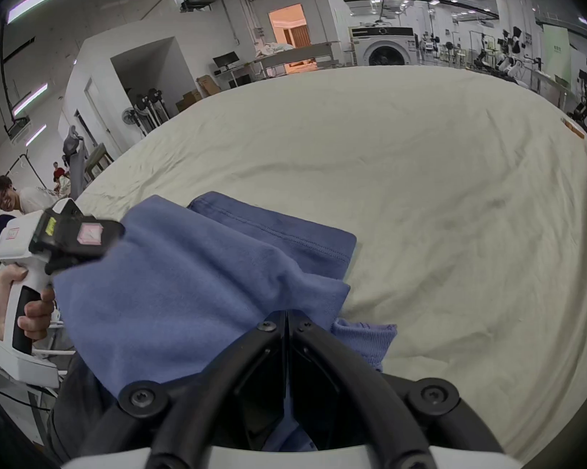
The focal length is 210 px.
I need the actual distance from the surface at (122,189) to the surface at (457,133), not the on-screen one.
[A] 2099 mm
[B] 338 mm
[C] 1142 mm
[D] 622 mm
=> D
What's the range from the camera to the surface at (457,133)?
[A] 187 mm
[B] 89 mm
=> A
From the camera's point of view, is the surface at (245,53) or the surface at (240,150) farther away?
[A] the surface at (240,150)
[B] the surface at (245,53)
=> B
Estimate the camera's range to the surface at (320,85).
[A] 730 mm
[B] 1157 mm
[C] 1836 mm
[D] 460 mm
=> D
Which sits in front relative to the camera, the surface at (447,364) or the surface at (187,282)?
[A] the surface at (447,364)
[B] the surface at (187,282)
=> A
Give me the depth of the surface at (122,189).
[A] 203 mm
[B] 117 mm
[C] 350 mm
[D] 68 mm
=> C
